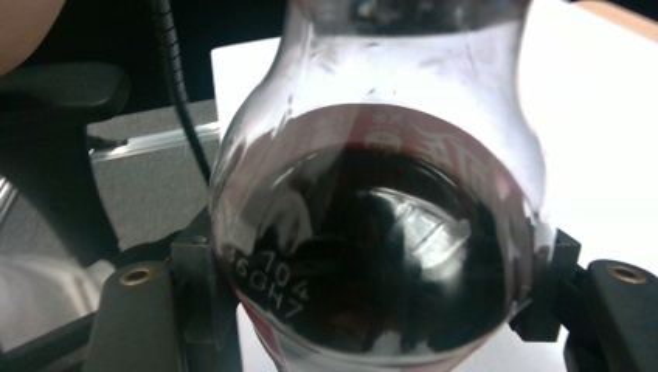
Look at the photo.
Depth of the bottle seen at 379,233 from the viewer?
Options: 39 millimeters | 61 millimeters | 24 millimeters
Answer: 61 millimeters
How far is the bottle seen at 379,233 away from pixel 450,281?
Options: 110 millimeters | 15 millimeters | 30 millimeters | 57 millimeters
Answer: 15 millimeters
So how far away from us is pixel 143,168 in this picture?
Options: 1235 millimeters | 5729 millimeters | 2660 millimeters | 573 millimeters
Answer: 1235 millimeters
If I'm looking through this camera, how far away is pixel 635,158?
Options: 183 millimeters | 268 millimeters
Answer: 268 millimeters
camera to pixel 616,200 distance pls
Options: 411 millimeters | 242 millimeters
Answer: 242 millimeters
